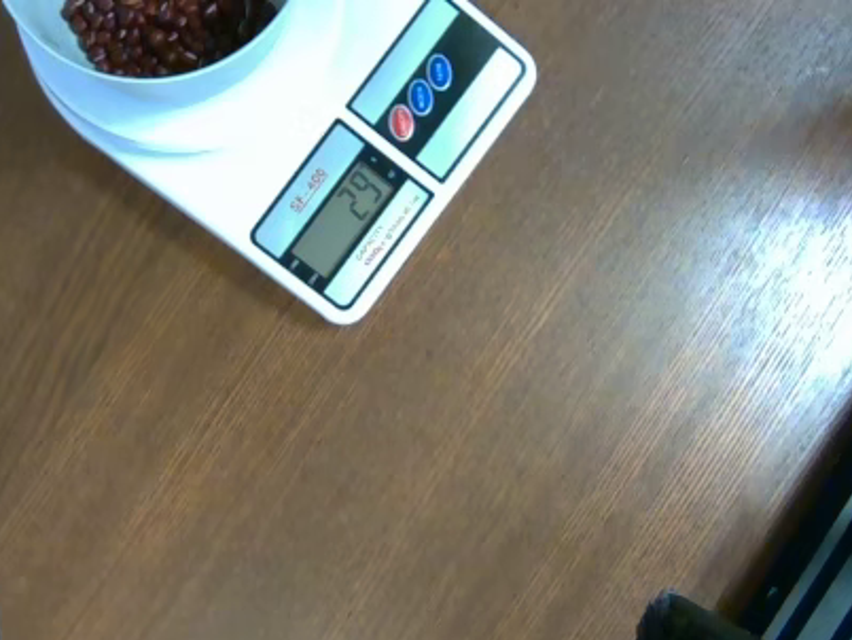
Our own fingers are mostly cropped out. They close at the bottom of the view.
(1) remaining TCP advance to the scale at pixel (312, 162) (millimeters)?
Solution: 248 millimeters
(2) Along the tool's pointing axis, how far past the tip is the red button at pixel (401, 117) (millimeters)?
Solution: 261 millimeters
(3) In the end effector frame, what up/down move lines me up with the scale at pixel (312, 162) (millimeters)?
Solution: up 25 millimeters
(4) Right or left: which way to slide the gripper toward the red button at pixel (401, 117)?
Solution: right
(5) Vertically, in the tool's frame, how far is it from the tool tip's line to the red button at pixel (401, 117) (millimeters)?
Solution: up 43 millimeters
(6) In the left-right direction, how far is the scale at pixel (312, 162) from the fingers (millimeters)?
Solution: left 6 millimeters
